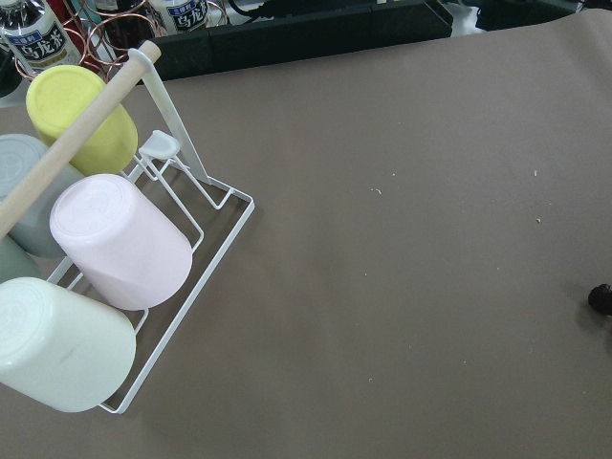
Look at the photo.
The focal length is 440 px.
### What depth does the camera see the spot at <366, 331> at? Roughly is fine. Say it as you would aloud.
forty centimetres

### In this picture, how far from the camera is the spot at <254, 436>? Roughly is fine. Say it as you would aloud.
thirty-seven centimetres

### Quick sanity check: the spot at <538, 269> more than 30 centimetres out from the camera? (Y/N)
Y

### Camera distance of the spot at <8, 396>? Roughly is fine. Say it as you would aloud.
thirty-eight centimetres

